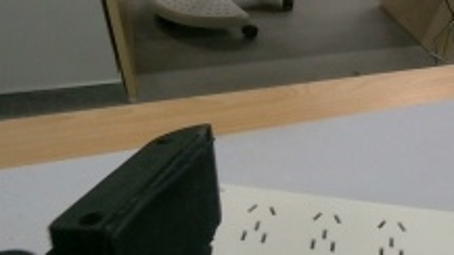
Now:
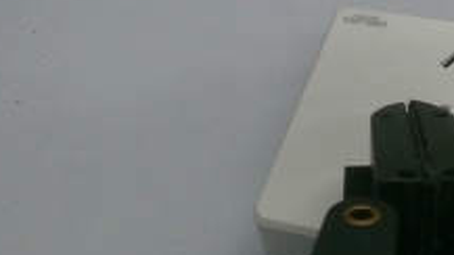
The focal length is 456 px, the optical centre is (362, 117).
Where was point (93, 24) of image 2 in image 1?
[56, 189]
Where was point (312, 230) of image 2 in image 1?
out of view
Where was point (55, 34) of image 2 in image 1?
[32, 196]
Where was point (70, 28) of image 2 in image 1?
[41, 192]
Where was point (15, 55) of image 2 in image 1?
[7, 210]
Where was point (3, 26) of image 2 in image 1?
out of view
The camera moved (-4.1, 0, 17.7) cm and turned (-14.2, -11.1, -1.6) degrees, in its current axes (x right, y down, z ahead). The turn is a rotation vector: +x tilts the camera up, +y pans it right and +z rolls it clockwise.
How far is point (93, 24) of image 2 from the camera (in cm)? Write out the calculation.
In image 1: (56, 189)
Lens distortion: small
Corrected for the turn = (56, 189) rotated by (14.2, 11.1, 1.6) degrees = (172, 67)
Shift in x = 172 - 93 = 79 px
Pixels from centre = 172 - 362 = -190 px
Depth = (focal length * move right - pixels from centre * move ahead) / shift = (456 * (-4.1) - (-190) * 17.7) / 79 = (-1869.6 - (-3363)) / 79 = 1493.4 / 79 = 18.9 cm
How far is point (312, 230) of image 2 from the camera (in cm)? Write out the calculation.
In image 1: out of view, so can't triangulate
Depth by eye ≈ 10.5 cm
